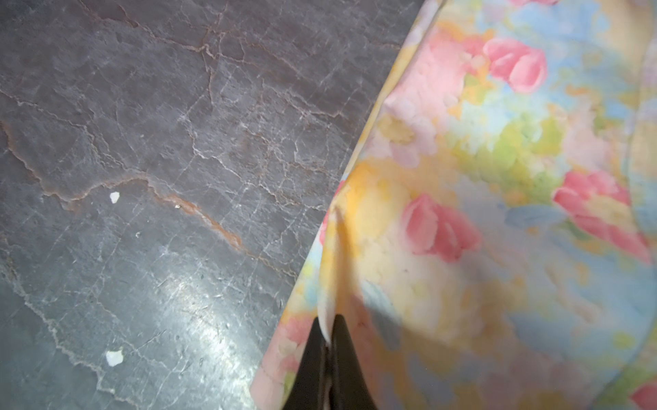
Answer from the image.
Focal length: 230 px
The surface at [478, 82] closer than 62 millimeters to the lens? Answer yes or no.
Answer: No.
Work out how far the surface at [349, 365] is from the camera's viewpoint. Roughly is fine. Answer in a sentence.
Answer: It's about 68 millimeters away.
How far away from the viewer does the surface at [104, 74] sit? Roughly is fine. Answer in a sentence.
Answer: The surface at [104, 74] sits about 158 millimeters away.
the surface at [458, 60] further than 250 millimeters from cam
Answer yes or no.
Answer: No.
